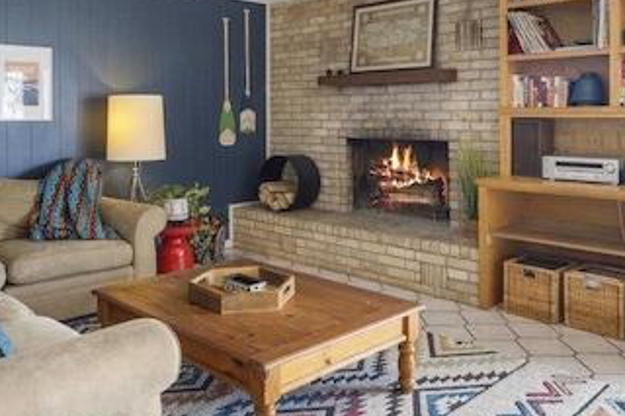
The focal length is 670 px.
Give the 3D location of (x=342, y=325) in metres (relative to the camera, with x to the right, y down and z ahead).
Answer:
(0.11, 0.45, 2.63)

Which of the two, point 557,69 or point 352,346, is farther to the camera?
point 557,69

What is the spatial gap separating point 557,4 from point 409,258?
6.20 feet

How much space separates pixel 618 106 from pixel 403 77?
158 centimetres

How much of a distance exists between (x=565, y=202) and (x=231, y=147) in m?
2.81

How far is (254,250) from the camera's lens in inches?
231

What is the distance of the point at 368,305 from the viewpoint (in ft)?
9.44

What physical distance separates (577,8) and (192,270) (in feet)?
9.46

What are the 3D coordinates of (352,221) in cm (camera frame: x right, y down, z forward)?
(30, 10, 534)

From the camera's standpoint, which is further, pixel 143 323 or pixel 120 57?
pixel 120 57

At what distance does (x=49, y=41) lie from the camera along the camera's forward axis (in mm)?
4588

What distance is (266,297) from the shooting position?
2760mm

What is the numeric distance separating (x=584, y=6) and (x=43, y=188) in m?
3.59

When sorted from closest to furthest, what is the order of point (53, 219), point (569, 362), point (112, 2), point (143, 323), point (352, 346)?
point (143, 323) → point (352, 346) → point (569, 362) → point (53, 219) → point (112, 2)

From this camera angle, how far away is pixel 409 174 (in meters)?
5.49

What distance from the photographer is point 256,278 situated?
298cm

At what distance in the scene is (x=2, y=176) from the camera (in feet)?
14.5

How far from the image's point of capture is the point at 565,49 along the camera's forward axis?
4.06 meters

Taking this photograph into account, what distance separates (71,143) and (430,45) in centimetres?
276

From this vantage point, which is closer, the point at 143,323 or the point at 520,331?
the point at 143,323

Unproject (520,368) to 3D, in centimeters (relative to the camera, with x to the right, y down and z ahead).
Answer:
(97, 76, 333)

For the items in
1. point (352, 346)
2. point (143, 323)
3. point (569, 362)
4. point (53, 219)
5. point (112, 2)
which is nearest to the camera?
point (143, 323)

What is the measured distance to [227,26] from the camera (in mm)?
5798
